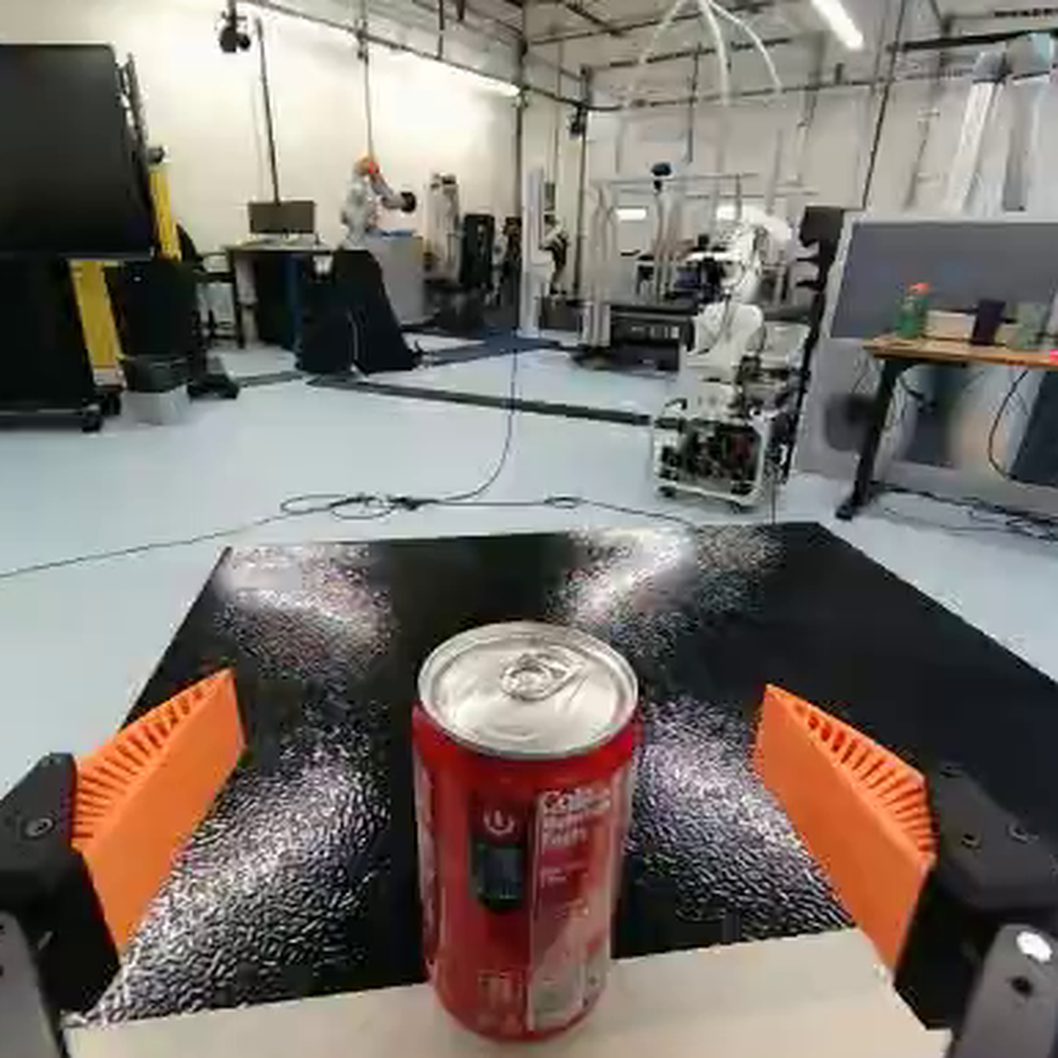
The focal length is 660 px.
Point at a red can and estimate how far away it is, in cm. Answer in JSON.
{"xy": [523, 724], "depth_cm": 14.7}
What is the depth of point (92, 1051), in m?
0.177
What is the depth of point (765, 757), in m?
0.184
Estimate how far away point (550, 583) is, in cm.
43.6
